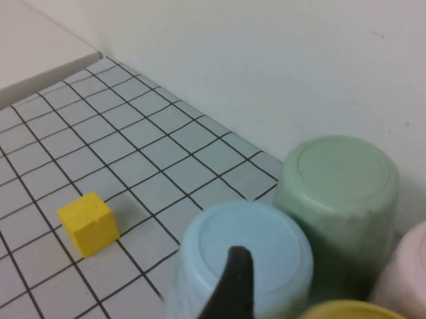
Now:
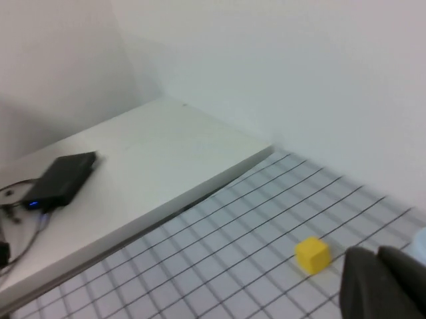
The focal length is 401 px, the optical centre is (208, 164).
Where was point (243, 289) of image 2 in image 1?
out of view
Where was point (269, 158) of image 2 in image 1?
[93, 67]
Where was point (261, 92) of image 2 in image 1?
out of view
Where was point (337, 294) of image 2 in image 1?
[114, 294]
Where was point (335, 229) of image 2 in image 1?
[148, 178]
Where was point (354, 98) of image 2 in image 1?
out of view
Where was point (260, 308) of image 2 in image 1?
out of view
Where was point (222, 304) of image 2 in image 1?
out of view
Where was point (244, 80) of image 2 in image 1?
out of view
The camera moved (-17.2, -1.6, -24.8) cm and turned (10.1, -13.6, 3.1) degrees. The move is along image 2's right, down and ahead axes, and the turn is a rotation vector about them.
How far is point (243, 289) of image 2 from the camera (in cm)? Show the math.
Match in image 1: out of view, so can't triangulate
Estimated depth ~ 61.1 cm
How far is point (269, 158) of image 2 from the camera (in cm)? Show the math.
Match in image 1: (93, 67)
Lens distortion: small
Without the rotation = (93, 67) rotated by (-10.1, 13.6, -3.1) degrees = (190, 145)
Disparity in x = 190 - 269 = -79 px
Pixels from centre = 190 - 208 = -18 px
Depth = (focal length * move right - pixels from centre * move ahead) / disparity = (401 * (-17.2) - (-18) * (-24.8)) / (-79) = (-6897.2 - 446.4) / (-79) = -7343.6 / (-79) = 93.0 cm
